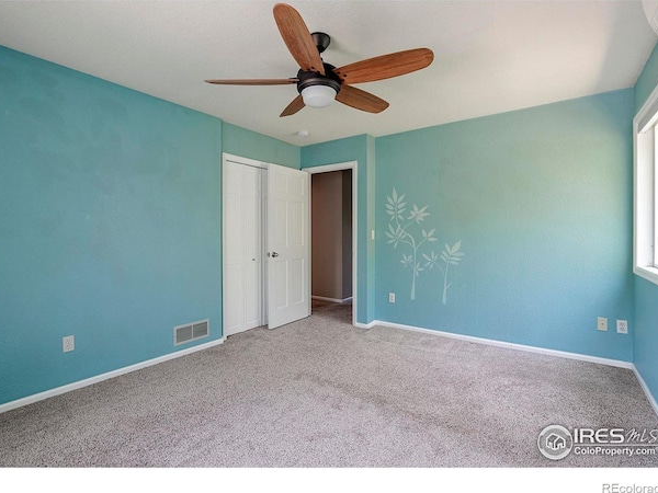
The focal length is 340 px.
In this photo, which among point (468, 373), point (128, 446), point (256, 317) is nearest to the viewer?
point (128, 446)

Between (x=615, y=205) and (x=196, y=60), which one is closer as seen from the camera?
(x=196, y=60)

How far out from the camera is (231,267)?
3.80 meters

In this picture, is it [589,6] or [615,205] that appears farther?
[615,205]

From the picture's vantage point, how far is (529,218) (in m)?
3.24

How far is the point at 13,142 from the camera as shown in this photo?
2.14m

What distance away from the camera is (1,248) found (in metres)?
2.09

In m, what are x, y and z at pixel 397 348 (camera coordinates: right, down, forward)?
(0.68, 1.02, 3.35)

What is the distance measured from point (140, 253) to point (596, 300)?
12.9ft

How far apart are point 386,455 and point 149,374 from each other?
2024 millimetres

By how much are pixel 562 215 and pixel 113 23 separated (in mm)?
3678

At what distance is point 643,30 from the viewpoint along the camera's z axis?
78.1 inches

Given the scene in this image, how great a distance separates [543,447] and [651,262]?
1792 mm

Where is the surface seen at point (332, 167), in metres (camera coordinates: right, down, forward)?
(0.04, -1.02, 4.31)

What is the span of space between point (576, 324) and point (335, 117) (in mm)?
2980

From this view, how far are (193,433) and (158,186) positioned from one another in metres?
2.04

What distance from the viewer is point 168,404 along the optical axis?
2.23m

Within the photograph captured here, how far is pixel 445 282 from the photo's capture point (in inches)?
146

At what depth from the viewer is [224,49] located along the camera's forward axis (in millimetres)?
2143

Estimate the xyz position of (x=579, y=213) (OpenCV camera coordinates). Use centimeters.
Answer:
(221, -30, 302)

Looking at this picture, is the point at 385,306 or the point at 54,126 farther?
the point at 385,306

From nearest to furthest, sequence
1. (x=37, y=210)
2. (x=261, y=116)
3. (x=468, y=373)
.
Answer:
(x=37, y=210)
(x=468, y=373)
(x=261, y=116)

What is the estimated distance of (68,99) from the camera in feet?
7.80
